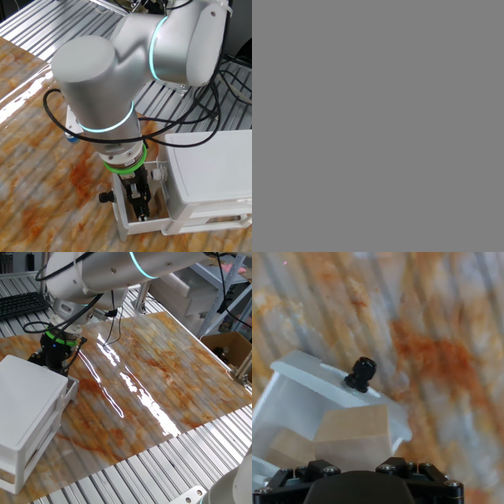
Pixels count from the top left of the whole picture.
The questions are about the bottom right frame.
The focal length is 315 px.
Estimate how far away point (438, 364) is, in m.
0.42
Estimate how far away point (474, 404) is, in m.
0.43
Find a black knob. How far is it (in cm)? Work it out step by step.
Pixel: (360, 372)
Edge pixels: (354, 388), (367, 357)
Size in the image = sqrt((367 - 354)**2 + (388 - 357)**2) = 34 px
Real size ~ 3.6 cm
Distance = focal length * real size / size in the image = 315 * 3.6 / 34 = 33.4 cm
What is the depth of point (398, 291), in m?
0.40
